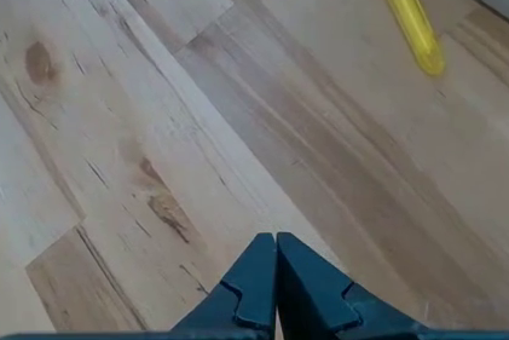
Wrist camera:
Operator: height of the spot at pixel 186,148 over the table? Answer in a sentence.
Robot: Relative to the table, the height of the spot at pixel 186,148 is 0.0 centimeters.
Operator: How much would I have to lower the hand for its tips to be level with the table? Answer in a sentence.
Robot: The fingertips are 7.1 centimeters off the table.
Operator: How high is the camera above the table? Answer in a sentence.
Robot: The camera is 18.1 centimeters above the table.
